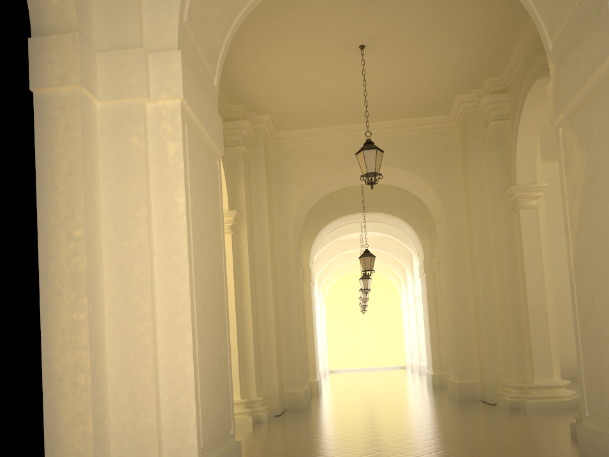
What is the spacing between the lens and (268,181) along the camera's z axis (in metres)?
13.1

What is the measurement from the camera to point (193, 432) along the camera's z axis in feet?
14.6

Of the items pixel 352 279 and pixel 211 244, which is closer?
pixel 211 244

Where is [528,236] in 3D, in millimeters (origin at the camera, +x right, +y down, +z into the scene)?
(4306, 159, 10814)

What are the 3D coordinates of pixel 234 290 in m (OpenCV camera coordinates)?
(-1.41, 1.23, 11.15)

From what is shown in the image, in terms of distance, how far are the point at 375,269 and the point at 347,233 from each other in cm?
1160

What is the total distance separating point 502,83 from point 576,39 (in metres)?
6.58

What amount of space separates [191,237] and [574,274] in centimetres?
380

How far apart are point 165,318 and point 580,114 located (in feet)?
14.0

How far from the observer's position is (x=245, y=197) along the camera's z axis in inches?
469

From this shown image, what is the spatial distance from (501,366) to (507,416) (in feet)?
7.04

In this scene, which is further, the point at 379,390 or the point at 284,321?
the point at 379,390

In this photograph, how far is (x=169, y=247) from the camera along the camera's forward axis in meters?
4.79

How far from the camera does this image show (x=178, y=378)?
4548 mm

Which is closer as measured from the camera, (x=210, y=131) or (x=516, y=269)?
(x=210, y=131)

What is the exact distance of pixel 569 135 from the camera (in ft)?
18.8

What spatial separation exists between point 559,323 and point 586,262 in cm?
1267

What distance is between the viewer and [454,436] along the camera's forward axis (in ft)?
24.9

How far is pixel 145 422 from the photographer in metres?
4.40

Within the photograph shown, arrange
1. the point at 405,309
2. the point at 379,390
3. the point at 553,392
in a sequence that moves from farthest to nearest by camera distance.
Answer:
the point at 405,309, the point at 379,390, the point at 553,392

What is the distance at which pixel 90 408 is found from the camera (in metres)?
4.16

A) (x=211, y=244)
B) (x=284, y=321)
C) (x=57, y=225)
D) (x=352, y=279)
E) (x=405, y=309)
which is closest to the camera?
(x=57, y=225)

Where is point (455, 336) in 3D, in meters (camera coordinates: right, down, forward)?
(3.47, 2.44, 12.58)
